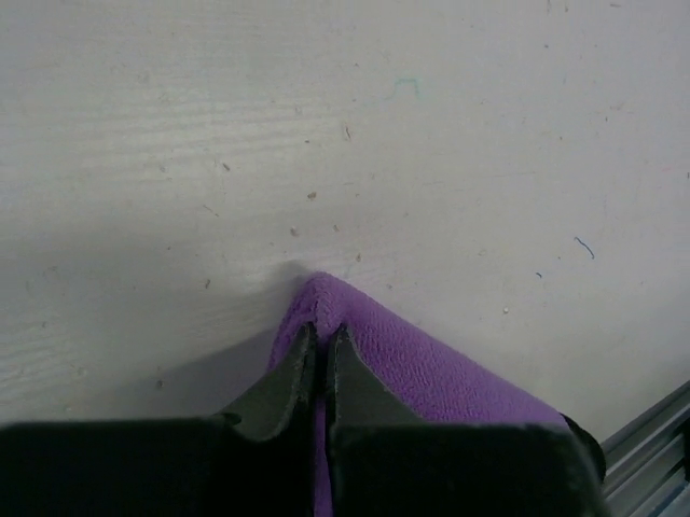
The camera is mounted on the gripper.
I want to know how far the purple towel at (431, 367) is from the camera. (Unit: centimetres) ~16.4 centimetres
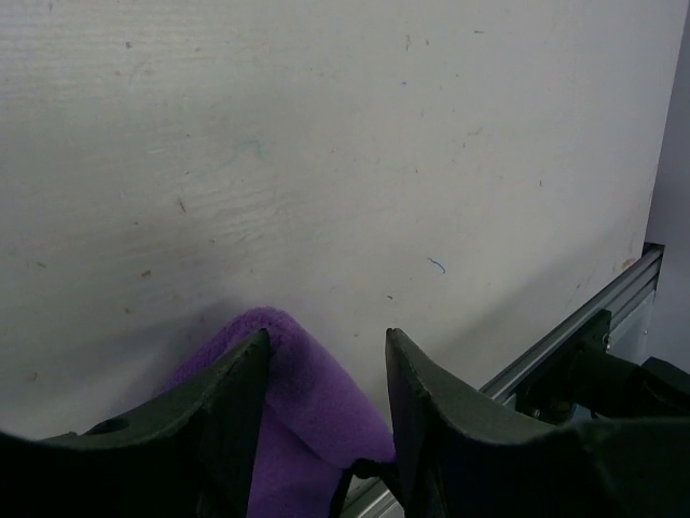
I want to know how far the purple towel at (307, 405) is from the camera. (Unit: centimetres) ~18.9 centimetres
